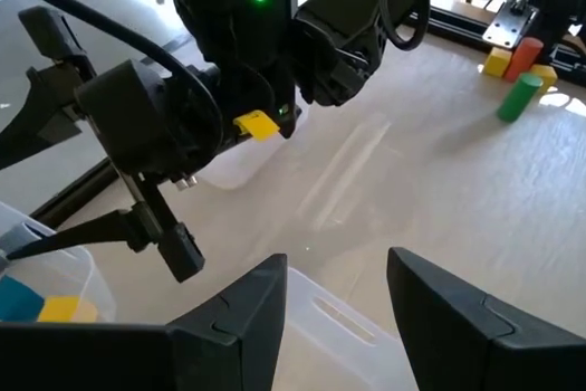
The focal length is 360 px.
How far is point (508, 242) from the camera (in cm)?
39.6
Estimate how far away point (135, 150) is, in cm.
19.8
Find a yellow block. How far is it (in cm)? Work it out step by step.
Pixel: (258, 125)
Edges: (244, 114), (268, 137)
Size in pixels = sqrt((268 - 244)^2 + (137 - 114)^2) = 33 px
Physical size ≈ 2.2 cm
Distance = focal length * physical size / size in pixels = 360 * 2.2 / 33 = 24.0 cm
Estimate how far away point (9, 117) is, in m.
1.628
